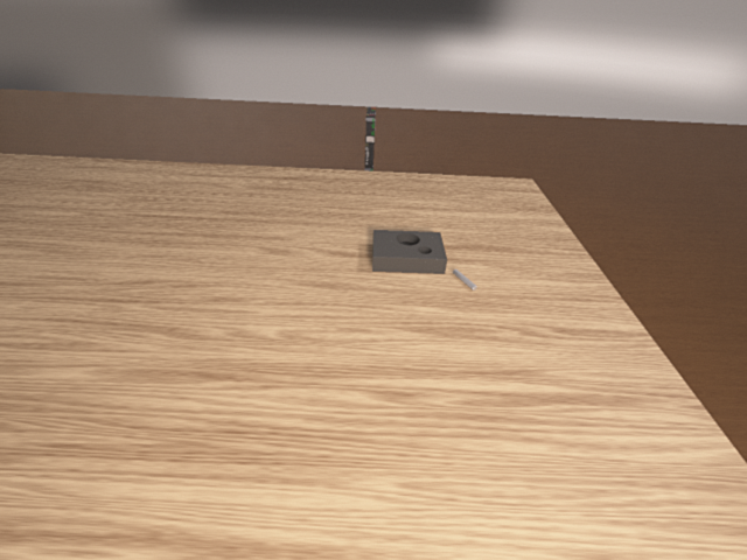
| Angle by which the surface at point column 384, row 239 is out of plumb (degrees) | 90 deg |
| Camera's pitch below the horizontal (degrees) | 36 deg |
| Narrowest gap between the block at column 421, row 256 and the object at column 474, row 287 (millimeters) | 10 mm |
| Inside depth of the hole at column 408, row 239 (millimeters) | 15 mm |
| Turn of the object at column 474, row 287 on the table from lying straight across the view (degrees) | 61 deg |
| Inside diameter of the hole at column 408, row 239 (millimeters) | 36 mm |
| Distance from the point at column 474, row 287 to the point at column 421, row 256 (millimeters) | 84 mm |
